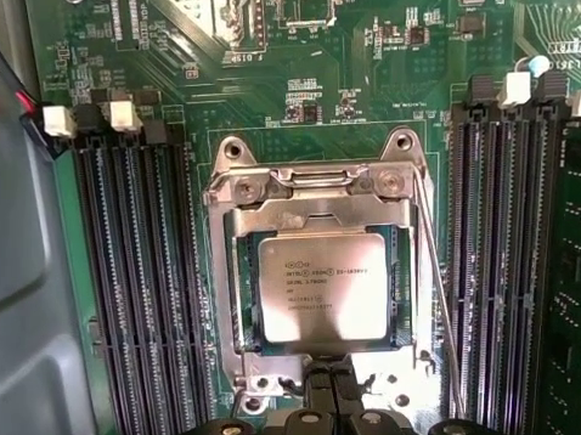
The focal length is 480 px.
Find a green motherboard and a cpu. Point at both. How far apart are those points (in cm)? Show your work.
Green motherboard: pixel (390, 91), depth ≈ 15.3 cm
Cpu: pixel (325, 289), depth ≈ 16.1 cm
Difference in the image plane ≈ 6.7 cm
Depth difference = 16.1 − 15.3 = 0.8 cm
Straight-line distance = √(difference in the image plane² + depth difference²) = √(6.7² + 0.8²) = 6.7 cm
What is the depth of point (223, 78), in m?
0.154
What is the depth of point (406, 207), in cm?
15.5
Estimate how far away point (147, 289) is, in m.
0.169
